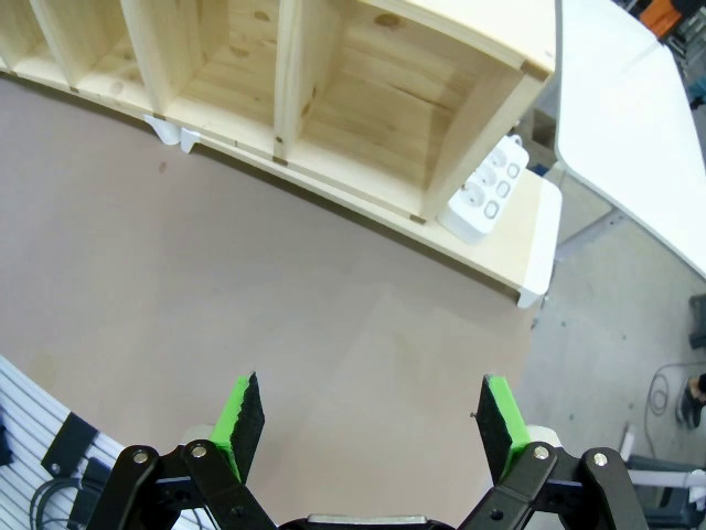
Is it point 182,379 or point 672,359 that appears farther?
point 672,359

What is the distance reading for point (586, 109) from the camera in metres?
0.777

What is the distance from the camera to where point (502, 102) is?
294 millimetres

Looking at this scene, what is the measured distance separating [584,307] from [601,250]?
36.8 centimetres

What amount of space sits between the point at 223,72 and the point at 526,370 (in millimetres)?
1504

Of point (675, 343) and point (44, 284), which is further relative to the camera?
point (675, 343)

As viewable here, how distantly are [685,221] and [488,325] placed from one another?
71.8 centimetres

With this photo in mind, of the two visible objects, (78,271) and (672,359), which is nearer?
(78,271)

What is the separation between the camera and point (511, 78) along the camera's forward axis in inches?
11.23

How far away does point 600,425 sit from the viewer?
1494mm

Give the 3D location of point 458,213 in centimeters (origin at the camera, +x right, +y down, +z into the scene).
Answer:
(12.9, -7.5, 47.9)

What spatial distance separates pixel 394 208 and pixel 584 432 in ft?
5.193

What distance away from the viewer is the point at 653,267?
6.072 ft

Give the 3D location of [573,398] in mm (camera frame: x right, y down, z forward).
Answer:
(957, 540, 1507)

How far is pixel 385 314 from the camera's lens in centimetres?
52.2

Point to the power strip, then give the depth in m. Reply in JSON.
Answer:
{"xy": [485, 191], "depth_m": 0.500}

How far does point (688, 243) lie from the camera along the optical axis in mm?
736

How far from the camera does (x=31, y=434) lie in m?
0.480
